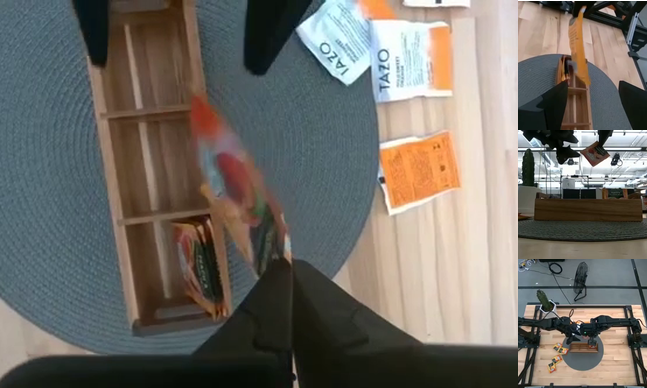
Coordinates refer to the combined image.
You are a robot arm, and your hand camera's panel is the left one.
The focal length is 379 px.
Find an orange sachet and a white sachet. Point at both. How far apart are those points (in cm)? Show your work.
Orange sachet: at (418, 172), depth: about 34.3 cm
White sachet: at (337, 40), depth: about 31.9 cm
Gap across the image: about 13.5 cm
Depth gap = 34.3 - 31.9 = 2.4 cm
Straight-line distance = sqrt(gap across the image^2 + depth gap^2) = sqrt(13.5^2 + 2.4^2) = 13.7 cm
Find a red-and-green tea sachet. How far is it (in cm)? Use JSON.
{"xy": [232, 185], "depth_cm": 13.0}
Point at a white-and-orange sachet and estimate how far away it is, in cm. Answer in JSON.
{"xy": [405, 58], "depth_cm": 32.5}
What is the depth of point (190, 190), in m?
0.320
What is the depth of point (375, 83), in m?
0.331
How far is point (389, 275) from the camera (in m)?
0.358
